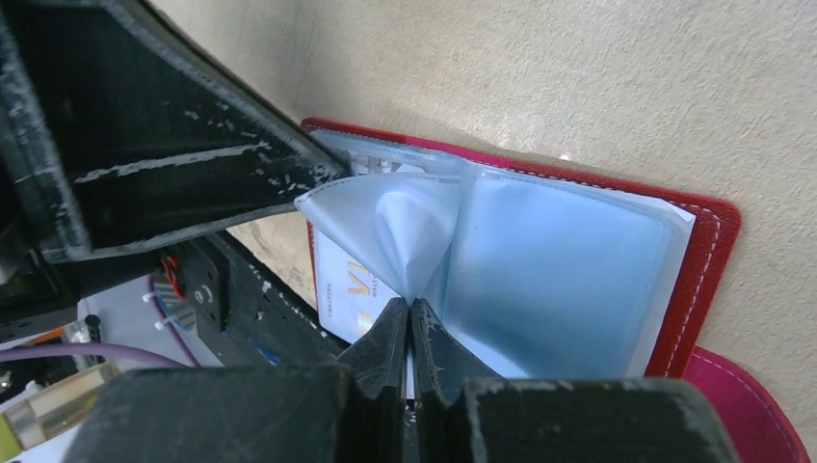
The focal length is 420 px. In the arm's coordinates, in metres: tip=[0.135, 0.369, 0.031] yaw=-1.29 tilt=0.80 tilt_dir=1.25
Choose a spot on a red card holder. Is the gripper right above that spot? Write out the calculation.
Red card holder: pixel (716, 227)
Going straight down, the gripper lands at: (446, 288)
Gap right in the image ≈ 0.079 m
Gap up in the image ≈ 0.045 m
Image right, in the arm's axes = (cos(yaw), sin(yaw)) = (cos(-1.29), sin(-1.29)) = (0.277, -0.961)
Image up, in the arm's axes = (-sin(yaw), cos(yaw)) = (0.961, 0.277)
Move = gap right × image right + gap up × image up = 0.079 × (0.277, -0.961) + 0.045 × (0.961, 0.277) = (0.065, -0.063) m
New position = tip + move = (0.135, 0.369) + (0.065, -0.063) = (0.200, 0.306) m
Length of the move = √(0.065² + (-0.063)²) = 0.091 m
Lined up (within 0.02 m)? 0.091 ≥ 0.02, so no
